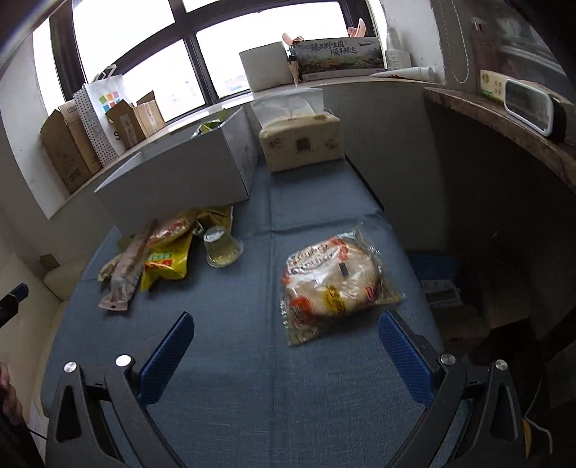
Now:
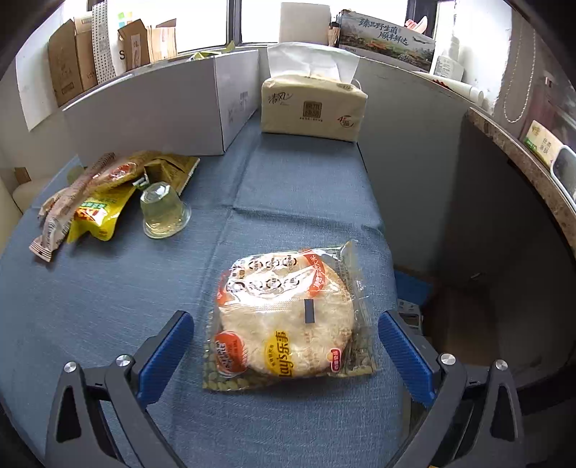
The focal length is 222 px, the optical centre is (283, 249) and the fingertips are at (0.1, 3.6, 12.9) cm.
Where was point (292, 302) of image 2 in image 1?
[332, 267]
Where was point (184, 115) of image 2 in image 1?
[210, 176]
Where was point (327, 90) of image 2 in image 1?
[308, 126]
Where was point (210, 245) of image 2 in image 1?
[265, 259]
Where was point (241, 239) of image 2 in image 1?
[286, 248]
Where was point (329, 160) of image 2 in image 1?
[328, 178]
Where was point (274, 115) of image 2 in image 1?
[276, 158]
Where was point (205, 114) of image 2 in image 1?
[225, 172]
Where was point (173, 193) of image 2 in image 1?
[227, 232]
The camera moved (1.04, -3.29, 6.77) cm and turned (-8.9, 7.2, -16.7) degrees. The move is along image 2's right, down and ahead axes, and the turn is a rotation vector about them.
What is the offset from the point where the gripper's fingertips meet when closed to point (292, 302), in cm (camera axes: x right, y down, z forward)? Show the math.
In image 1: (332, 267)
Lens distortion: small
Without the rotation = (332, 267) rotated by (8.9, -7.2, 16.7) degrees = (301, 242)
Parallax in y = 242 - 302 = -60 px
Pixels from centre = 242 - 249 = -7 px
Depth = (focal length * move down - pixels from centre * move ahead) / parallax = (222 * (-3.29) - (-7) * 6.77) / (-60) = (-730.38 - (-47.39)) / (-60) = -682.99 / (-60) = 11.4 cm
Right of the camera = (x - centre x) * depth / focal length = (292 - 283) * 11.4 / 222 = 0.5 cm
Down from the camera = (y - centre y) * depth / focal length = (302 - 249) * 11.4 / 222 = 2.7 cm
From the fingertips = (right, down, depth) - fingertips = (0.5, 2.7, 11.4) - (0.1, 3.6, 12.9) = (0.4, -0.9, -1.5) cm
Would closing now pinch that exact spot? maybe
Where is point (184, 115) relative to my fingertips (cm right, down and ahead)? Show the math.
In image 1: (210, 176)
Lens distortion: too large to triangulate
Estimated depth ~ 19.7 cm
Right of the camera ~ -11.1 cm
Down from the camera ~ -14.9 cm
From the fingertips = (right, down, depth) - fingertips = (-11.1, -14.9, 19.7) - (0.1, 3.6, 12.9) = (-11.2, -18.5, 6.8) cm
Would closing now pinch that exact spot? no
